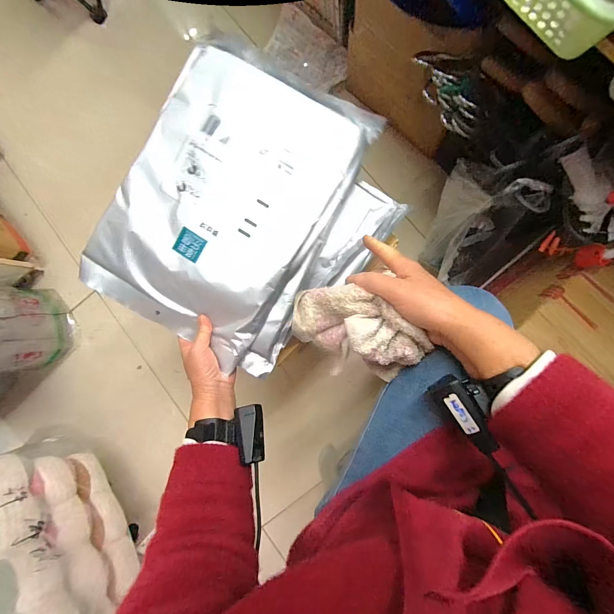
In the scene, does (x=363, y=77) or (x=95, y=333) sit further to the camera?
(x=95, y=333)

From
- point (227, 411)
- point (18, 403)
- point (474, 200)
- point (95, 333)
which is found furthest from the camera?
point (18, 403)

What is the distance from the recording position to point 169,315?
467 mm

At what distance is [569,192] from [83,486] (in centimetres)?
108.2

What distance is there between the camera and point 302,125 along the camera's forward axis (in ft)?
1.397

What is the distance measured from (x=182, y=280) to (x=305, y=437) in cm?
58.8

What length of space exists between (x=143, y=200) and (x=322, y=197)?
0.817ft

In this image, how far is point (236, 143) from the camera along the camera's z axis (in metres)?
0.431

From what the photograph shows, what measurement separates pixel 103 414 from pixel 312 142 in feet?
3.151

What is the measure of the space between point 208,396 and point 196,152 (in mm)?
336

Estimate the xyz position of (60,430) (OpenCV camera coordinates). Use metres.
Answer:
(-0.701, 0.352, 0.887)

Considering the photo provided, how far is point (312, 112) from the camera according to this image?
0.424 metres

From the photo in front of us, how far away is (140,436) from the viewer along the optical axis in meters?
0.966

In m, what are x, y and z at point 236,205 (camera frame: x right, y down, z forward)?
(-0.097, -0.141, 0.434)

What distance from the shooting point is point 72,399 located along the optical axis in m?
0.910

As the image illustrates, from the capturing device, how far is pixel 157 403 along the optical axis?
38.74 inches

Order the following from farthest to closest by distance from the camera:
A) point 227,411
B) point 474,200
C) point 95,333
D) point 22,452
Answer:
point 95,333 > point 22,452 > point 474,200 > point 227,411

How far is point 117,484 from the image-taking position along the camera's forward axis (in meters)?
0.937

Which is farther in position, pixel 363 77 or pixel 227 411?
pixel 363 77

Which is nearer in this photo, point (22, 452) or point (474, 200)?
point (474, 200)

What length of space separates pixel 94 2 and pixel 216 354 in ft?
4.004

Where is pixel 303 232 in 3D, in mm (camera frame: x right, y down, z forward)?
(-5, -102, 429)

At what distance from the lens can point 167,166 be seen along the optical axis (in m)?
0.433
